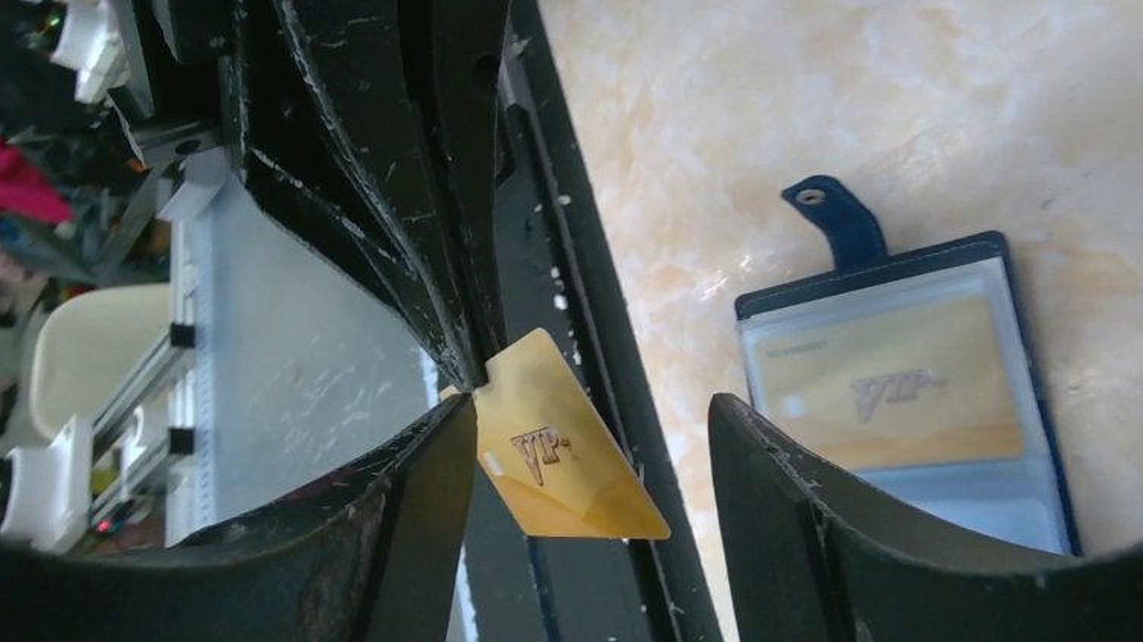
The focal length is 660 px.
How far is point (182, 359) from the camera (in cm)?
71.4
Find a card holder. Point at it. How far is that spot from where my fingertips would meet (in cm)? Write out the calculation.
Where the fingertips would meet: at (591, 408), depth ≈ 14.9 cm
Card holder: at (890, 362), depth ≈ 23.3 cm
Ahead = object depth - fingertip depth = 23.3 - 14.9 = 8.4 cm
Right of the fingertips ≈ 10.3 cm
Down from the fingertips ≈ -0.5 cm
Straight-line distance = √(ahead² + right² + down²) = √(8.4² + 10.3² + (-0.5)²) = 13.3 cm
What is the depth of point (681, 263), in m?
0.319
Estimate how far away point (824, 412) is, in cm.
24.8
